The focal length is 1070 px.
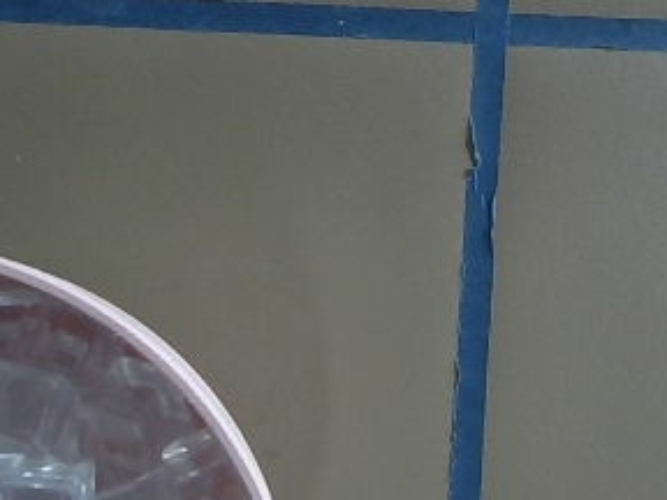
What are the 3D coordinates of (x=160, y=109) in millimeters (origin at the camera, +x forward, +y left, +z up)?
(345, 55, 45)

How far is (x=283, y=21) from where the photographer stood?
0.340 metres

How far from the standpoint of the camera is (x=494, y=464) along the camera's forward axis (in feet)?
1.135

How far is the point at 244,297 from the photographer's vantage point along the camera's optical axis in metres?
0.347

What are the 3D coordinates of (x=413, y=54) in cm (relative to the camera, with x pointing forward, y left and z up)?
(33.8, -2.5, 6.2)

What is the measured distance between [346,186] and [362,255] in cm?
2.3

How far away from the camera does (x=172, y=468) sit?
297 millimetres

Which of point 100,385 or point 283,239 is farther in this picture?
point 283,239

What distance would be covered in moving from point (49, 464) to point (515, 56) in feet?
0.605

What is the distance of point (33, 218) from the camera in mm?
350

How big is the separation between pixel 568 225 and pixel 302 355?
0.311 ft

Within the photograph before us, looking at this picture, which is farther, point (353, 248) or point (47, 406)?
point (353, 248)

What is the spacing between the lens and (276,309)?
34.7 centimetres

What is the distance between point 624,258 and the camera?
338 mm

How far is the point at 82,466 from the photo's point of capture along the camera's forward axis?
0.299 meters

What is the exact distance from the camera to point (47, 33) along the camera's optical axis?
345mm

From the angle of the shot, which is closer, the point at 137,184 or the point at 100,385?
the point at 100,385

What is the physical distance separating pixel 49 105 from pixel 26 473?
0.118 meters

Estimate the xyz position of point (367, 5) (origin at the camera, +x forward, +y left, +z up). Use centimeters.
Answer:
(33.8, -1.1, 7.8)

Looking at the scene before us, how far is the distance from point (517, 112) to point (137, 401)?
0.146m

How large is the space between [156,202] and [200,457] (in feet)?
0.295
